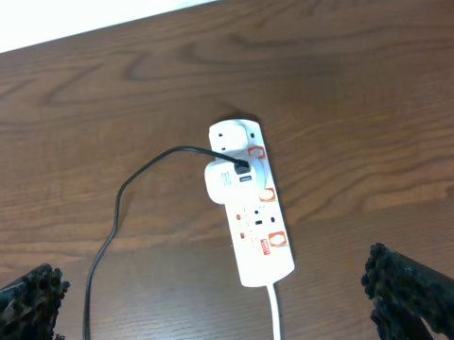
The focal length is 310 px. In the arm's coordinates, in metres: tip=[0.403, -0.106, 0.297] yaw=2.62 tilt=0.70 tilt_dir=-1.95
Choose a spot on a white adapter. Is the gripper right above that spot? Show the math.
White adapter: pixel (242, 189)
Where the gripper would land: (229, 259)
Error right in the image ~ 0.017 m
Error up in the image ~ 0.078 m
Image right, in the arm's axes = (cos(yaw), sin(yaw)) = (cos(2.62), sin(2.62)) = (-0.867, 0.498)
Image up, in the arm's axes = (-sin(yaw), cos(yaw)) = (-0.498, -0.867)
Move = error right * image right + error up * image up = 0.017 * (-0.867, 0.498) + 0.078 * (-0.498, -0.867) = (-0.054, -0.059) m
Goal = tip + move = (0.403, -0.106) + (-0.054, -0.059) = (0.349, -0.165) m
Length of the move = sqrt((-0.054)**2 + (-0.059)**2) = 0.080 m
Lined up (within 0.02 m)? 0.080 >= 0.02, so no
